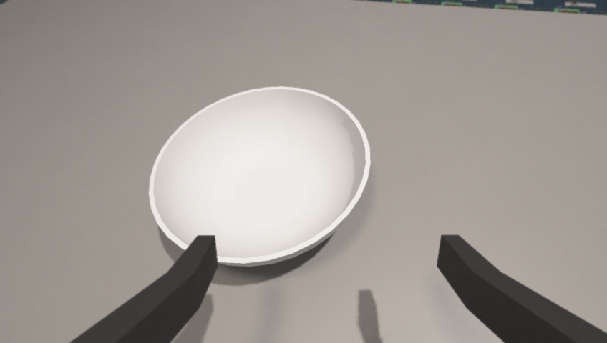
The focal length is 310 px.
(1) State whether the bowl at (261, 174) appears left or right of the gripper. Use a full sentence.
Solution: Horizontally, the bowl at (261, 174) is offset from the gripper to the left.
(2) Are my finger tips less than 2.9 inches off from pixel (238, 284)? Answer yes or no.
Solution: No
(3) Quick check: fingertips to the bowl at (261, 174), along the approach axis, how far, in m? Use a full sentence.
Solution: In the pointing direction, the distance still to close between the jaws and the bowl at (261, 174) is 0.14 metres.
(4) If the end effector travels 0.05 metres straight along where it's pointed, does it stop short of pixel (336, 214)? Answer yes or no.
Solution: Yes
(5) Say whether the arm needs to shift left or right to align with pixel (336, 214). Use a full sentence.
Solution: Relative to the gripper, pixel (336, 214) is on the right.
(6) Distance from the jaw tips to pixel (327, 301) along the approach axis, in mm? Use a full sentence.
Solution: The forward offset of pixel (327, 301) from the gripper's fingertips along the approach axis is 57 millimetres.
